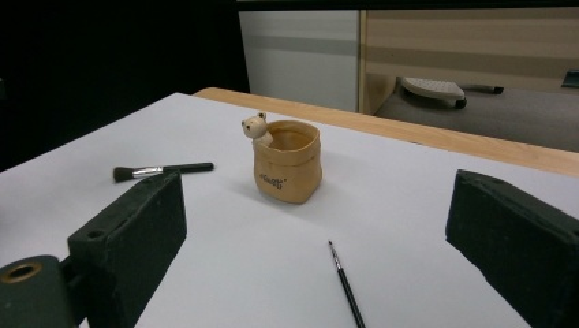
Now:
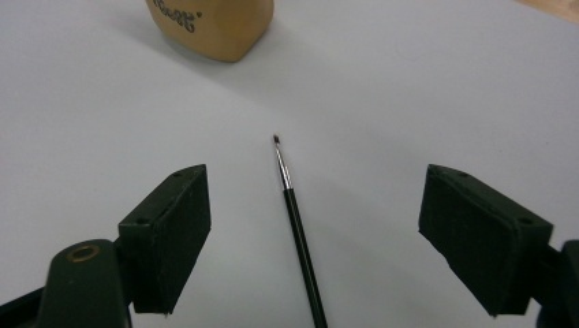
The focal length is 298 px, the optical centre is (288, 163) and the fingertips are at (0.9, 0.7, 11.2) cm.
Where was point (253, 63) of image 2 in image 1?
[313, 203]
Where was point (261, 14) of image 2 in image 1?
[316, 176]
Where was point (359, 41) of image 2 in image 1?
[377, 187]
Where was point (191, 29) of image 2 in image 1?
[280, 187]
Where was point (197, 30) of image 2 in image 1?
[283, 188]
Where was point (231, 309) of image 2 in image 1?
out of view
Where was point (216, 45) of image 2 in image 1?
[292, 195]
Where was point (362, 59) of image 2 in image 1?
[380, 196]
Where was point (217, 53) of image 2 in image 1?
[293, 199]
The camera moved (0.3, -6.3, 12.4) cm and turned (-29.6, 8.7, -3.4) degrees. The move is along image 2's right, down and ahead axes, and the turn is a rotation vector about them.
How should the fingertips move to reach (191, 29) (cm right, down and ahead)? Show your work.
In image 1: (280, 187)
Lens distortion: small
With the camera's turn undone = (280, 187) rotated by (29.6, -8.7, 3.4) degrees = (233, 21)
Shift in x = 233 - 191 = 42 px
Pixels from centre = 233 - 288 = -55 px
Depth = (focal length * move right - pixels from centre * move ahead) / shift = (298 * 0.3 - (-55) * 12.4) / 42 = (89.4 - (-682)) / 42 = 771.4 / 42 = 18.4 cm
Right of the camera ≈ -6.1 cm
Down from the camera ≈ -8.4 cm
From the fingertips = (right, down, depth) - fingertips = (-6.1, -8.4, 18.4) - (0.9, 0.7, 11.2) = (-7.0, -9.1, 7.2) cm
Between the fingers? no
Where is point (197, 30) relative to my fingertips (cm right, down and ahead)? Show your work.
In image 1: (283, 188)
Lens distortion: small
With the camera's turn undone = (283, 188) rotated by (29.6, -8.7, 3.4) degrees = (237, 22)
Shift in x = 237 - 197 = 40 px
Pixels from centre = 237 - 288 = -51 px
Depth = (focal length * move right - pixels from centre * move ahead) / shift = (298 * 0.3 - (-51) * 12.4) / 40 = (89.4 - (-632.4)) / 40 = 721.8 / 40 = 18.0 cm
Right of the camera = (x - centre x) * depth / focal length = (197 - 288) * 18.0 / 298 = -5.5 cm
Down from the camera = (y - centre y) * depth / focal length = (30 - 163) * 18.0 / 298 = -8.0 cm
From the fingertips = (right, down, depth) - fingertips = (-5.5, -8.0, 18.0) - (0.9, 0.7, 11.2) = (-6.4, -8.7, 6.8) cm
Between the fingers? no
